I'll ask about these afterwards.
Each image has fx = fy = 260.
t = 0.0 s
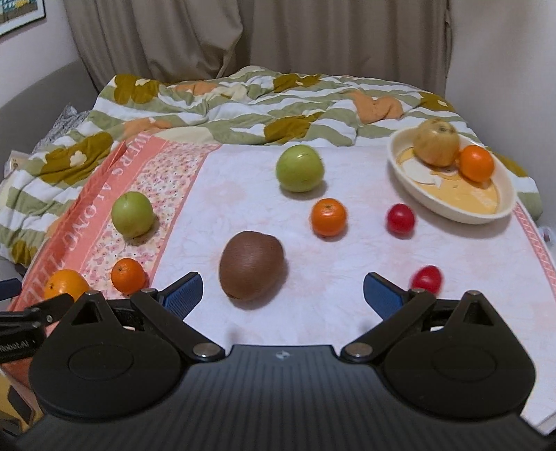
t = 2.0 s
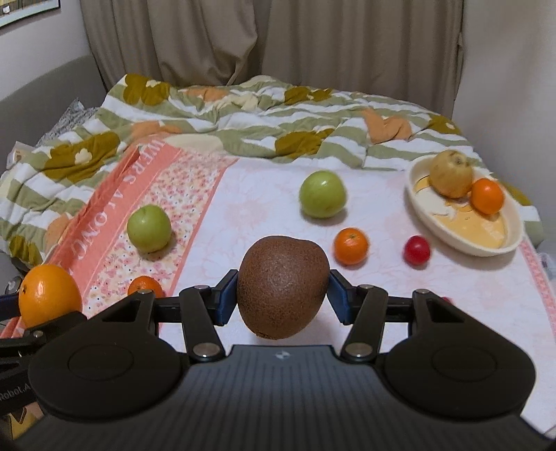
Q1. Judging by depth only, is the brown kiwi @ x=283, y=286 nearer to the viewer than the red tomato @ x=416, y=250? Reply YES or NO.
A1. YES.

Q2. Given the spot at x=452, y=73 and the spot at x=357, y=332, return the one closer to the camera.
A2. The spot at x=357, y=332.

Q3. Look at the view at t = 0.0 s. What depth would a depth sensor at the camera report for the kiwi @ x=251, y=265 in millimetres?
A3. 199 millimeters.

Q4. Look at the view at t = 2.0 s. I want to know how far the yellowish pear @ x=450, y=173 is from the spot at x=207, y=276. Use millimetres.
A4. 331 millimeters.

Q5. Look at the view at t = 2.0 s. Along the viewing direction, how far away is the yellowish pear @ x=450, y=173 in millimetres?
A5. 297 millimeters.

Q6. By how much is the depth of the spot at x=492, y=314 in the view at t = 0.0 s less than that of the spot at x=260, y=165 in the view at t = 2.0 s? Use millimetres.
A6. 343 millimeters.

